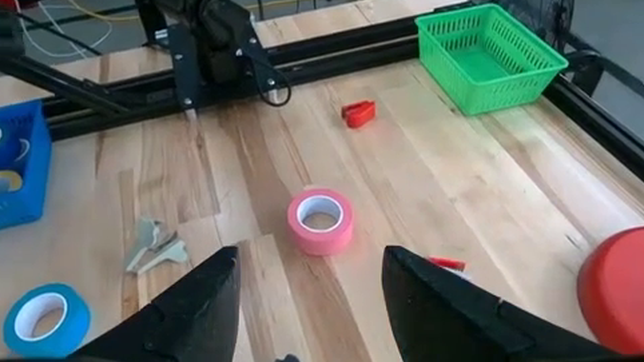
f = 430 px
### With columns numbered from the right edge, is the column shift that would bring the blue tape roll at column 44, row 318 to the centre negative or positive?
A) negative
B) positive
A

### Reading this image like a line of Arabic text, which would you reach first, the blue tape roll at column 44, row 318 or the pink tape roll at column 319, row 221?
A) the blue tape roll
B) the pink tape roll
B

